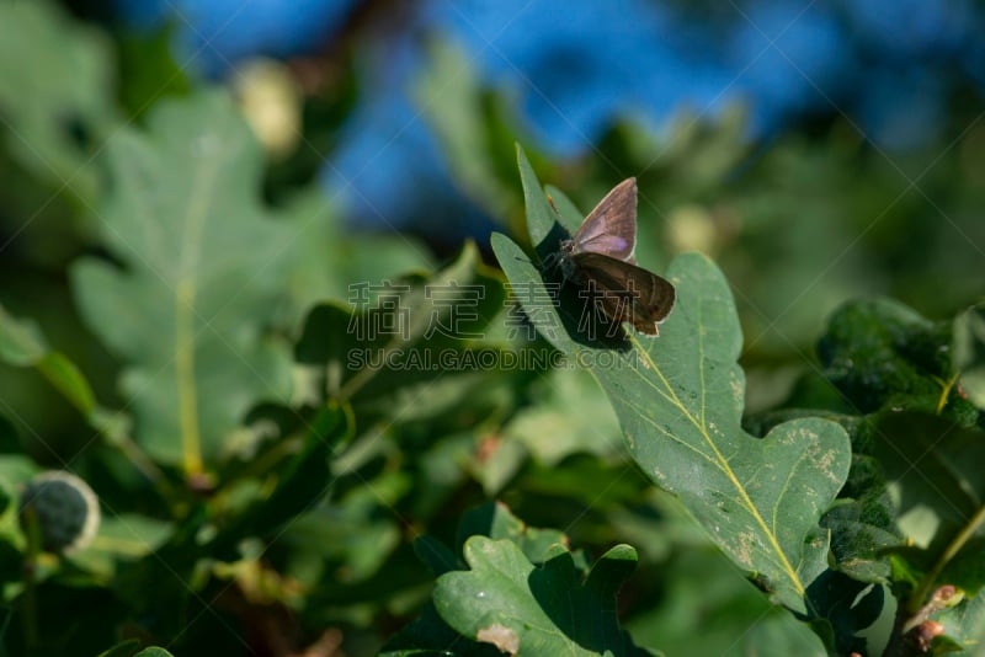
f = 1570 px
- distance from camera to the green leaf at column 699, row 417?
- Looks like 0.274 meters.
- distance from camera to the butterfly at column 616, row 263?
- Looks like 0.277 meters.
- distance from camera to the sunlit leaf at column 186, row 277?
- Looks like 0.384 meters.
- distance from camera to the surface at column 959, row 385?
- Looks like 0.287 meters.
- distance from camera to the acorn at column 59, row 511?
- Looks like 0.312 meters.
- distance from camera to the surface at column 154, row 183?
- Looks like 0.393 meters.
